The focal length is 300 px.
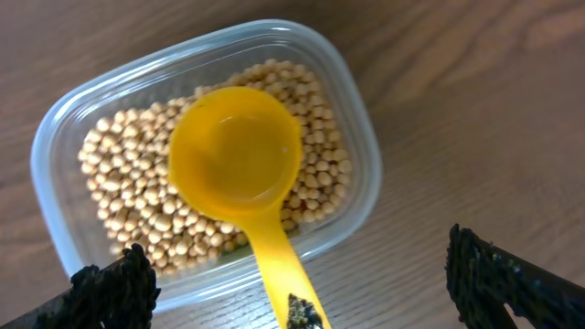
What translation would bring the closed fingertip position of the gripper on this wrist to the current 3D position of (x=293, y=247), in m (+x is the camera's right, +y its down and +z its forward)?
(0.002, 0.007, 0.051)

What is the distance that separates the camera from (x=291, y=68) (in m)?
0.164

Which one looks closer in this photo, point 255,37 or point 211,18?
point 255,37

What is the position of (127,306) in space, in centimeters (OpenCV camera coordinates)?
(-4.6, 4.0, 8.3)

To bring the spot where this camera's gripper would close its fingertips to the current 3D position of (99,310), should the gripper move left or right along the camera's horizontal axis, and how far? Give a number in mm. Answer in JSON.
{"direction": "left", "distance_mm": 46}

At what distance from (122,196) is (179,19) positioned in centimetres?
13.8

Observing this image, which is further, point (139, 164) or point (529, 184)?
point (529, 184)

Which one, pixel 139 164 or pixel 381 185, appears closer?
pixel 139 164

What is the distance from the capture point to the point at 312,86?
160 millimetres

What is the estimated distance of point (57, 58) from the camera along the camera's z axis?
0.217 m

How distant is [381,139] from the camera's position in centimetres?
21.7

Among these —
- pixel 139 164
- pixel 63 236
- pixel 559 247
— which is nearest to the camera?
pixel 63 236

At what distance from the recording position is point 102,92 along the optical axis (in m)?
0.144

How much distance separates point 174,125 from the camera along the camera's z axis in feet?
0.564

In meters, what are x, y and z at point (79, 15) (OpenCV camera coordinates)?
(-0.157, -0.110, 0.218)

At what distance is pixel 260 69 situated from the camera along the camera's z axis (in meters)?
0.163

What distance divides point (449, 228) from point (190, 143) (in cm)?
18.8

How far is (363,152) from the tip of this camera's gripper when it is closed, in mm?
73

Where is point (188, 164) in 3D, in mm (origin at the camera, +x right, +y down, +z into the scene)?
(-51, 1, 150)

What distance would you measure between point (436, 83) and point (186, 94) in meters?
0.178

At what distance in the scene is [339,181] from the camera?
0.516 feet

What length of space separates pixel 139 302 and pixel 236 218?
56 millimetres

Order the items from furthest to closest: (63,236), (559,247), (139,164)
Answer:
(559,247) → (139,164) → (63,236)

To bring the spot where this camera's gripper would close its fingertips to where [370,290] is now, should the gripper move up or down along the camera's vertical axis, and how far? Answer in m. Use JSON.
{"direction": "down", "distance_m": 0.057}

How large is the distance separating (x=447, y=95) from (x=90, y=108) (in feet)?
0.756

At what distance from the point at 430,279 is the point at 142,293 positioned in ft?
0.646

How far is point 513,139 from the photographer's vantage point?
0.219 meters
